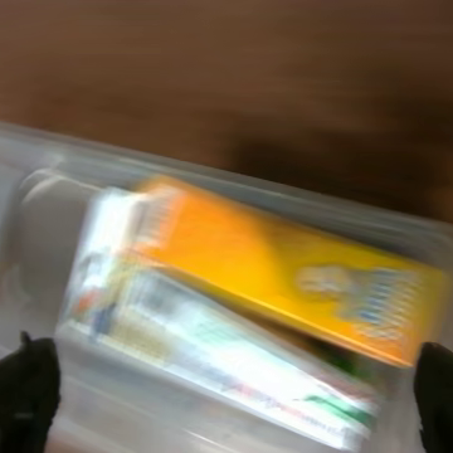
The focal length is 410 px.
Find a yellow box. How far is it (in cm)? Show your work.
Position in the image: (350, 293)
Edges: (142, 223), (432, 322)
Size in the image = √((432 − 142)² + (322 − 223)²) = 306 px
Real size ≈ 13.2 cm
Distance from the camera = focal length × real size ÷ size in the image = 410 × 13.2 ÷ 306 = 17.7 cm
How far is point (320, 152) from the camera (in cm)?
26.3
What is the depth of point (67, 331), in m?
0.30
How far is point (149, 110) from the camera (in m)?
0.30
